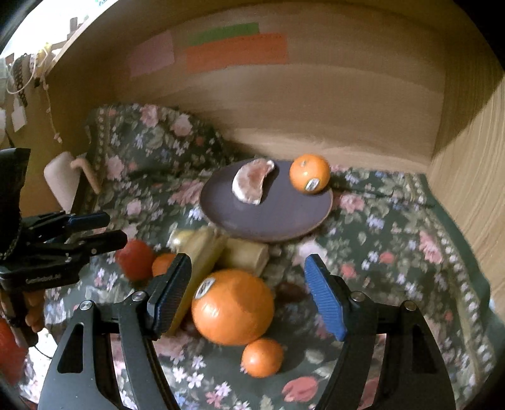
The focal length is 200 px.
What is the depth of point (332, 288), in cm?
7.3
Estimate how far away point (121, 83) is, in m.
0.36
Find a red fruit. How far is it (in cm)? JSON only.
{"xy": [134, 259], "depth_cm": 17.9}
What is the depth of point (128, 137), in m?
0.31
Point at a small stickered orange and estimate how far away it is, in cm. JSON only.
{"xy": [310, 177], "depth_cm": 25.5}
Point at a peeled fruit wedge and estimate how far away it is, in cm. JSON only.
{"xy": [252, 184], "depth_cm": 29.1}
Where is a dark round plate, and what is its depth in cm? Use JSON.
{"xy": [284, 218], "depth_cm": 25.4}
